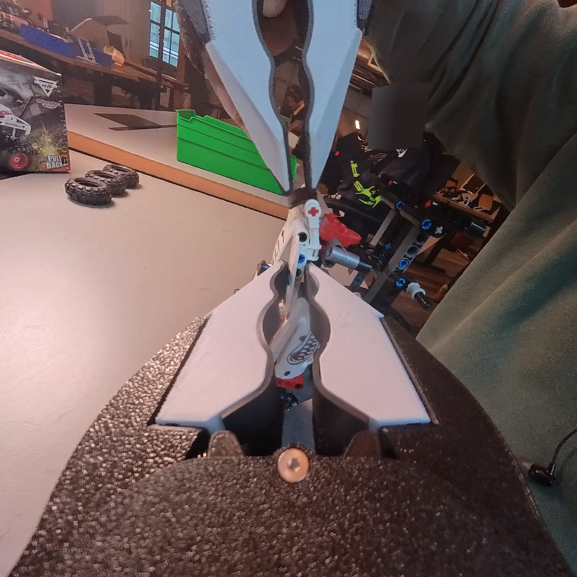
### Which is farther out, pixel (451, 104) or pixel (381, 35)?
Pixel (451, 104)

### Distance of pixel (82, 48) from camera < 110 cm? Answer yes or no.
No

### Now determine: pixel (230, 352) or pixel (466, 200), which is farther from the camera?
Pixel (466, 200)

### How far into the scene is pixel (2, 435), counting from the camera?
16.4 cm

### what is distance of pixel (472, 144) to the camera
30.5 cm

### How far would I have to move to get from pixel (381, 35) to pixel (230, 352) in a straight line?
31.2 cm

